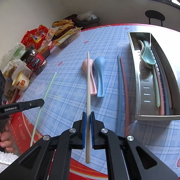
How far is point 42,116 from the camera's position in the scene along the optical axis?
22.9 cm

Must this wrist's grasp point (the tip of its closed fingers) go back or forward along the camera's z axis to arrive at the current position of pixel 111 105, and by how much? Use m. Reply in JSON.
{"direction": "forward", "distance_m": 0.043}

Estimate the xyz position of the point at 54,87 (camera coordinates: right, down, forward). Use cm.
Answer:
(-12.0, -0.8, 27.2)

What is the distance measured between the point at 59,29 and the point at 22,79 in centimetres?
72.9

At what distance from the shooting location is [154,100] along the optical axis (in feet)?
0.445

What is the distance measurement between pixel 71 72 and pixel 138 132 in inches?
10.04

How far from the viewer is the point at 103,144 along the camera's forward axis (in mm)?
61

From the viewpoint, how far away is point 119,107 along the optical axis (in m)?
0.161

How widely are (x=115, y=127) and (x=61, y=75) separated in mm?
244

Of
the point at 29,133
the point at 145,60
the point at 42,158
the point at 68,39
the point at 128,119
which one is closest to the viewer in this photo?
the point at 42,158

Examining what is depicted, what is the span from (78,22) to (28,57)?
2.668ft

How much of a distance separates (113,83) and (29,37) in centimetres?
82.2

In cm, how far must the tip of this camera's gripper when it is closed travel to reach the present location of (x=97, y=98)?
5.7

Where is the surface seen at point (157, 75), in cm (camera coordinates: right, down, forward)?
(15.8, -3.6, 15.0)

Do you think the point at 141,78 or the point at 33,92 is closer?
the point at 141,78

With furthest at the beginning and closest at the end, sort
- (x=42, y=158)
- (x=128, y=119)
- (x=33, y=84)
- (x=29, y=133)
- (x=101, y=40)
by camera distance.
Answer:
1. (x=33, y=84)
2. (x=101, y=40)
3. (x=29, y=133)
4. (x=128, y=119)
5. (x=42, y=158)

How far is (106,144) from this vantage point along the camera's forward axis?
0.061m

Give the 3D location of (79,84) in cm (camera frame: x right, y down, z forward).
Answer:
(-3.0, -1.6, 23.5)

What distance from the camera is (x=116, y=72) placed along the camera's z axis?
20.7 cm

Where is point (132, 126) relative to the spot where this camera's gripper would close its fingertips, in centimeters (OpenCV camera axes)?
(8.1, 2.7, 0.3)

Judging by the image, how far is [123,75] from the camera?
189mm

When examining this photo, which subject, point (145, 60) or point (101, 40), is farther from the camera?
point (101, 40)

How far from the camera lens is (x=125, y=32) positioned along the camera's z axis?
30.3 centimetres

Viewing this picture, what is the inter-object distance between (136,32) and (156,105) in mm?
248

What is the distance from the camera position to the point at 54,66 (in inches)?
13.92

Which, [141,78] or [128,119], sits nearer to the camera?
[128,119]

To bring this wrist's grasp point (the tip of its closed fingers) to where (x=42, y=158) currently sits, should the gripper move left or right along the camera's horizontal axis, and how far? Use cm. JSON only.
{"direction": "left", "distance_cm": 2.9}
